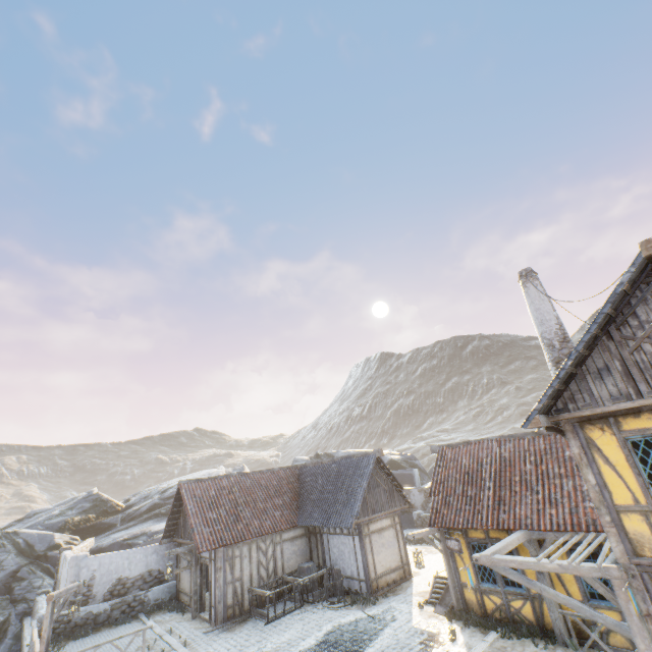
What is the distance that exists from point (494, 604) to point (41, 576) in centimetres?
2741

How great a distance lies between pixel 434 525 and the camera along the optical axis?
12.8 m

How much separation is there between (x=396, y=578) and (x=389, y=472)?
15.4ft

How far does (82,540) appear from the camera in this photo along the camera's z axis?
27.2 meters

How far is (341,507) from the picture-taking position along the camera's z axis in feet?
53.6

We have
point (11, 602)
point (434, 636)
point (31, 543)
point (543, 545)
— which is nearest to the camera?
point (543, 545)

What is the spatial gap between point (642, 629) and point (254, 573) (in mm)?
14618

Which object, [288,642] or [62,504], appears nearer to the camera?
[288,642]

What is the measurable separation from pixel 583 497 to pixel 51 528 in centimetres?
3630

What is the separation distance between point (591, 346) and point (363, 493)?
12249mm

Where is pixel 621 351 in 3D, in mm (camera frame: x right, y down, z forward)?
(6482, 569, 7141)

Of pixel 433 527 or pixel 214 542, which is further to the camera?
pixel 214 542

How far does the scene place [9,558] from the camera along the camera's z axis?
2162 cm

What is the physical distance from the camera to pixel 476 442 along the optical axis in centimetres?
1439

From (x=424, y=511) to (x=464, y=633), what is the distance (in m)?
17.9

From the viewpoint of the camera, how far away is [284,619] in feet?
45.3

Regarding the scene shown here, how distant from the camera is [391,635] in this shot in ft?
37.3

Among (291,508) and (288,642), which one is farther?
(291,508)

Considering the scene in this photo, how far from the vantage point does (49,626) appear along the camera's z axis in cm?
1074

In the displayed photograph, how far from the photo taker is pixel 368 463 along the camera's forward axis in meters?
17.4

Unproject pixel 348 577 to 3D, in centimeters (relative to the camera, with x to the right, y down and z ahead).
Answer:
(110, 1208, 1569)

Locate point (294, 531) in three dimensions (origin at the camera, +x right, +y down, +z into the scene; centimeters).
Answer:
(-169, 1117, 1773)

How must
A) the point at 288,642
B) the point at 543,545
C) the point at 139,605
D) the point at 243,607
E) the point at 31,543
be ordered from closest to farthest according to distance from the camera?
the point at 543,545
the point at 288,642
the point at 243,607
the point at 139,605
the point at 31,543
